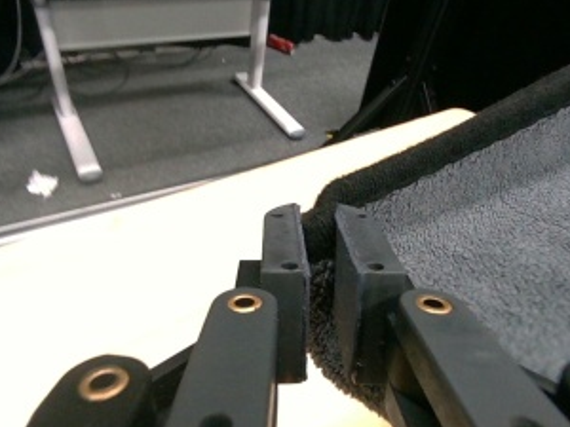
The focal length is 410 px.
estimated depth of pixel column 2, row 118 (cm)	140.5
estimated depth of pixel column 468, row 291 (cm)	11.0
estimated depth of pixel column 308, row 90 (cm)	189.1
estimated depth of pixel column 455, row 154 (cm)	12.6
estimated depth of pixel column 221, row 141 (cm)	149.5
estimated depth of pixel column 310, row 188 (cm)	39.0
